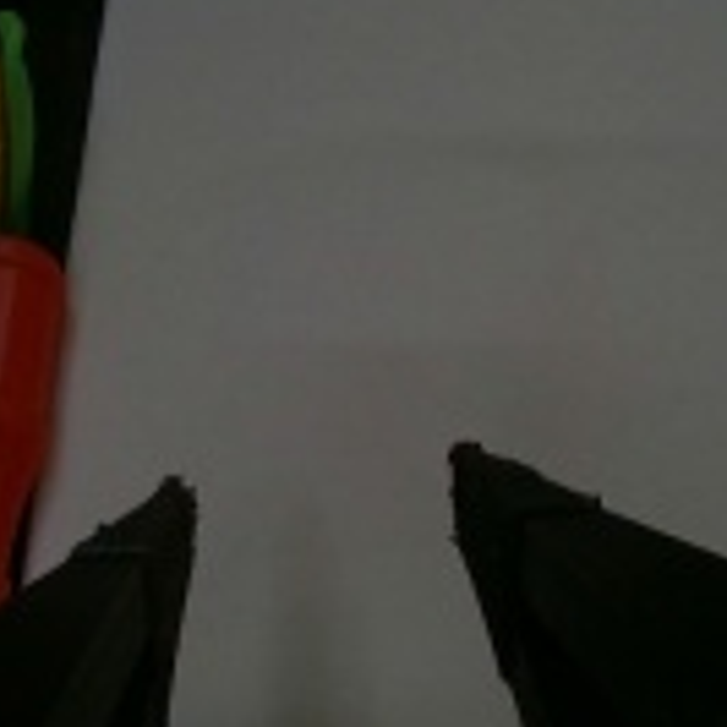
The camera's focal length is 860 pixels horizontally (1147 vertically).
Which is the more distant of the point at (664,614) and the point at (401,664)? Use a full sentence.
As for the point at (664,614) and the point at (401,664), the farther away is the point at (401,664).
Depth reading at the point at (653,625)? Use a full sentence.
The point at (653,625) sits 3.1 inches from the camera.
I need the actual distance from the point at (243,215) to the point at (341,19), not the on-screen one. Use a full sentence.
The point at (243,215) and the point at (341,19) are 2.5 inches apart.
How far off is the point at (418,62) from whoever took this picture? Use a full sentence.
The image puts the point at (418,62) at a depth of 10.5 inches.
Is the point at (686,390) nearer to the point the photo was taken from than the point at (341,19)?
Yes.
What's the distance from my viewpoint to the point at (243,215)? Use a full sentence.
From the lens, the point at (243,215) is about 9.5 inches away.
